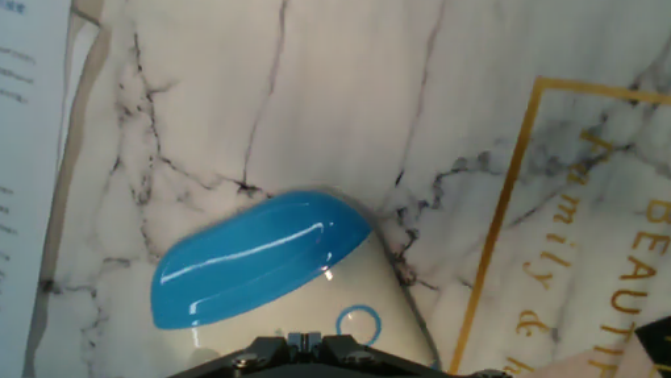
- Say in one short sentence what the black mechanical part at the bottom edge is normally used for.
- It is used for gripping and picking up objects.
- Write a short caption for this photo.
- Blue and white object on a marble-patterned surface
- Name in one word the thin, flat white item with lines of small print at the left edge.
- Paper
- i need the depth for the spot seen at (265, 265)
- 35.1 centimeters
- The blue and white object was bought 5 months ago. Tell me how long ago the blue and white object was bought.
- 5 months ago
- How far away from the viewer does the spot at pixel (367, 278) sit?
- 34.8 centimeters
